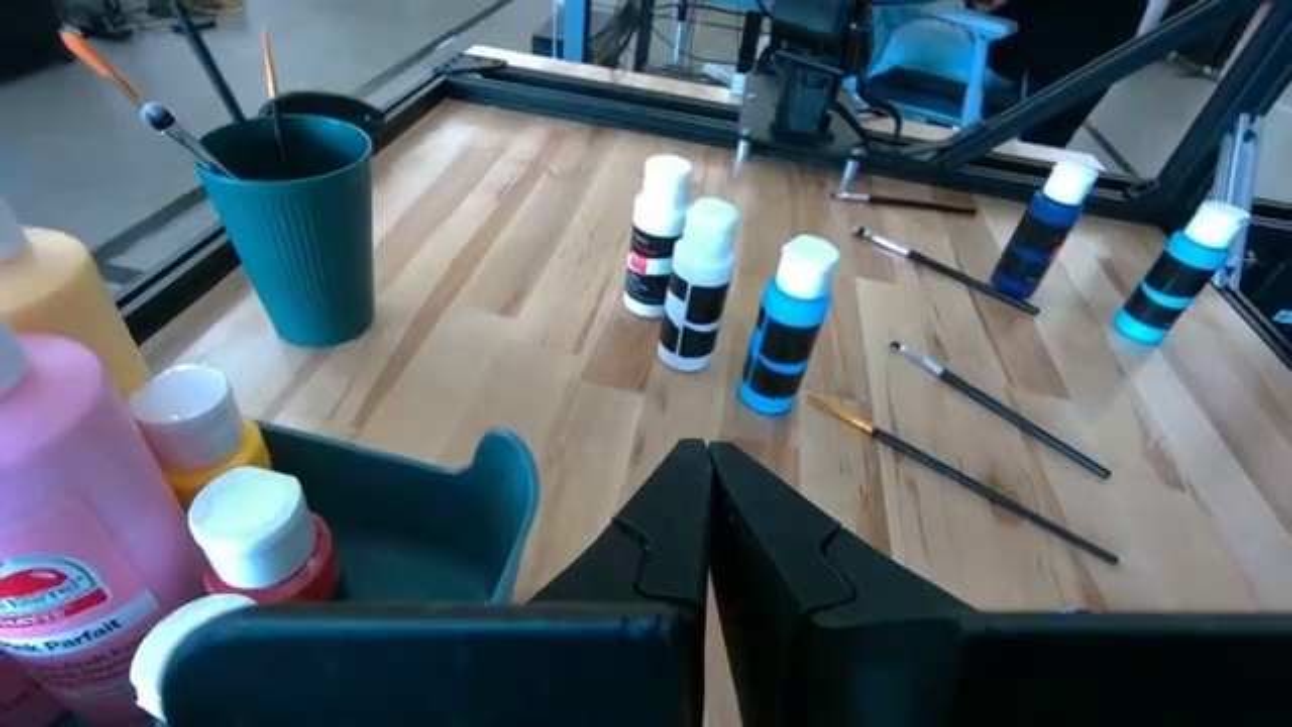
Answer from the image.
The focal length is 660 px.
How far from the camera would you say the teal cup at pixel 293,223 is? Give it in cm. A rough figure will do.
around 31 cm
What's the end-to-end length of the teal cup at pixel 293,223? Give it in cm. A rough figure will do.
around 12 cm
